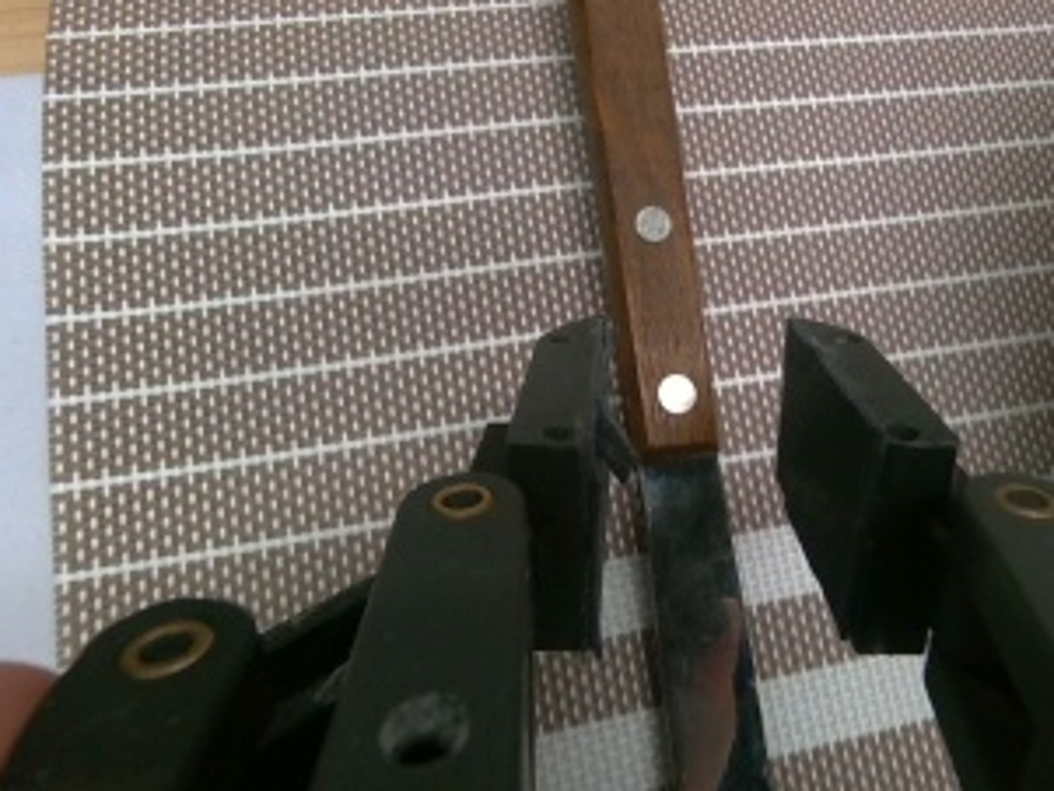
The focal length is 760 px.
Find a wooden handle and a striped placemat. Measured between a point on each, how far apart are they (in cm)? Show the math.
Wooden handle: at (660, 341), depth: about 11.9 cm
Striped placemat: at (323, 246), depth: about 12.5 cm
Gap across the image: about 5.7 cm
Depth gap = 12.5 - 11.9 = 0.6 cm
Total distance = sqrt(gap across the image^2 + depth gap^2) = sqrt(5.7^2 + 0.6^2) = 5.7 cm
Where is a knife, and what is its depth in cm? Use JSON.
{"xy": [667, 397], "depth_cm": 11.7}
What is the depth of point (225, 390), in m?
0.12
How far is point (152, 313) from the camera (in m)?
0.12
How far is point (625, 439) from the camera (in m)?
0.12
